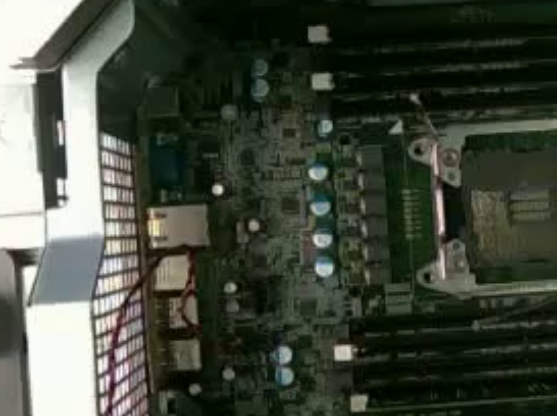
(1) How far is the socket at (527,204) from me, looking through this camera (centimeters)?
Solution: around 34.6 centimeters
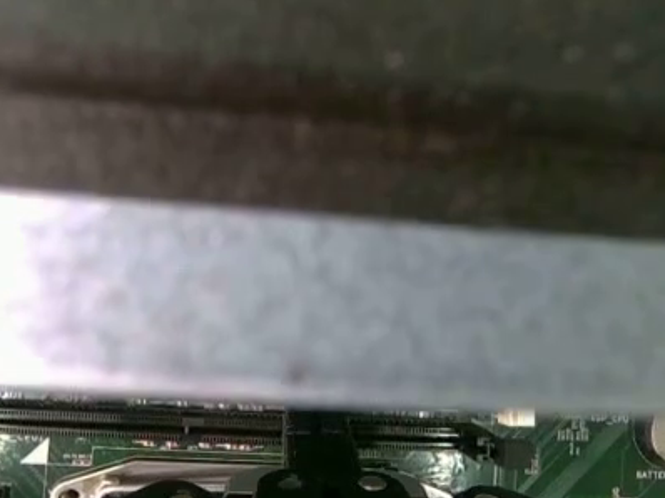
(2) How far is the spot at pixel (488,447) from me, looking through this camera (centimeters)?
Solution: around 17.6 centimeters
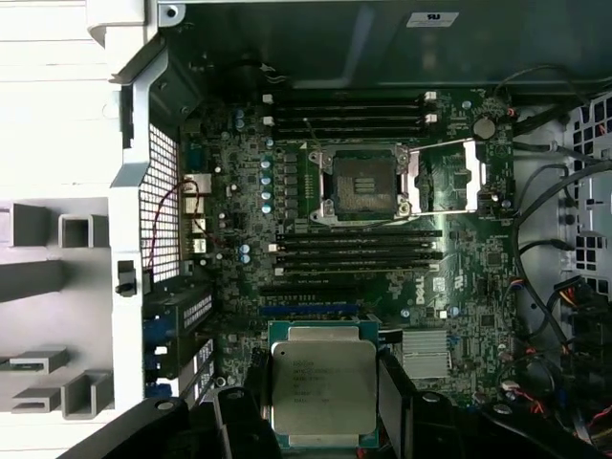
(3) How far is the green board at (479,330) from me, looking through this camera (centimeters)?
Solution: around 35.7 centimeters
